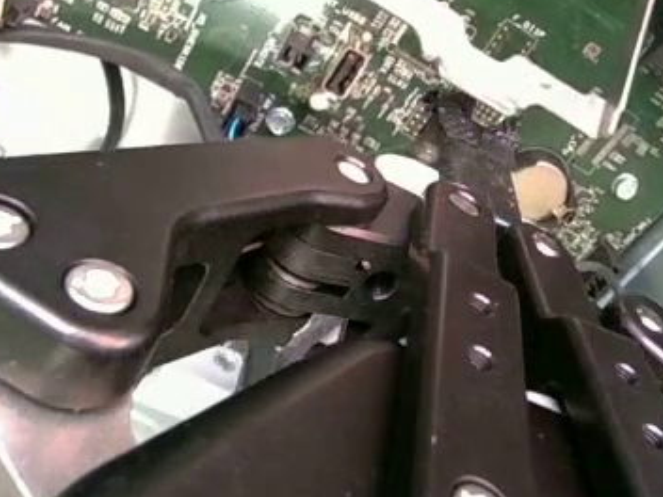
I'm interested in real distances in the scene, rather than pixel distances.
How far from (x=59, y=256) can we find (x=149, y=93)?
15.7 centimetres

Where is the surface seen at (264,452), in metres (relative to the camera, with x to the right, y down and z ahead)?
(-0.006, 0.018, 0.068)

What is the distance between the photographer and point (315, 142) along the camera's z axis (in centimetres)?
11.8

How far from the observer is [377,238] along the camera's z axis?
4.44 inches

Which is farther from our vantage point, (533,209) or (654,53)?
(533,209)

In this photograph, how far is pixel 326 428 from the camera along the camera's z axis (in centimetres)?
7.4

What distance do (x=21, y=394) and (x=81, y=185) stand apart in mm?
24

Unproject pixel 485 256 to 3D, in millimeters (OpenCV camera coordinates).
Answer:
(23, 1, 109)

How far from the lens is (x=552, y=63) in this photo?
7.53 inches

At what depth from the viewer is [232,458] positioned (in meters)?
0.07

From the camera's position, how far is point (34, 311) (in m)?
0.07

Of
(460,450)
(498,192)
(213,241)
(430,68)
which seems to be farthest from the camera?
(430,68)

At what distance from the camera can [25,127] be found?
0.23m

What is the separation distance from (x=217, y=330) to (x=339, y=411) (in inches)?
1.34

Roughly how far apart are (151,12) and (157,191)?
11.9 centimetres

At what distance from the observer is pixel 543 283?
0.12m

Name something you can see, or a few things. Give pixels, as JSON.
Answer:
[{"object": "cpu cover", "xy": [524, 70]}]

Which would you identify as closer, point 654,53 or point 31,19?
point 654,53
